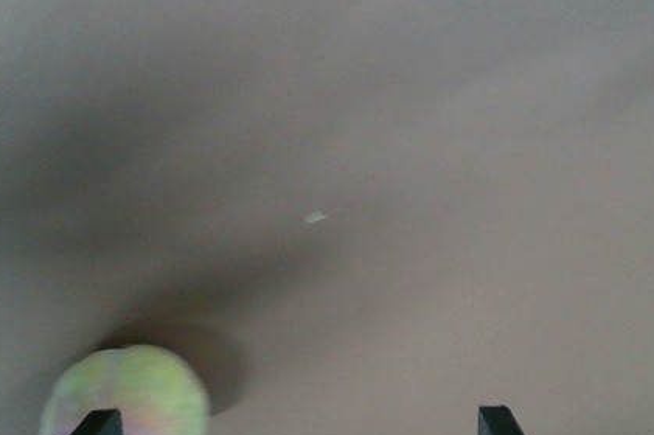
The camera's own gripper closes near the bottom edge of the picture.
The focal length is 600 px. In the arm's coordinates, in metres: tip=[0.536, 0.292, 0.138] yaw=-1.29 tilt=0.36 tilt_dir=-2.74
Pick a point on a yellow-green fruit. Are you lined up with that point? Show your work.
Yellow-green fruit: pixel (142, 381)
Spot straight below the gripper: (300, 190)
Gap right in the picture ≈ -0.082 m
Gap up in the picture ≈ -0.085 m
Picture right, in the arm's axes = (cos(yaw), sin(yaw)) = (cos(-1.29), sin(-1.29)) = (0.277, -0.961)
Picture up, in the arm's axes = (-sin(yaw), cos(yaw)) = (0.961, 0.277)
Move = gap right × picture right + gap up × picture up = -0.082 × (0.277, -0.961) + (-0.085) × (0.961, 0.277) = (-0.104, 0.055) m
New position = tip + move = (0.536, 0.292) + (-0.104, 0.055) = (0.432, 0.347) m
Distance to move = √((-0.104)² + 0.055²) = 0.118 m
Lined up (within 0.02 m)? 0.118 ≥ 0.02, so no
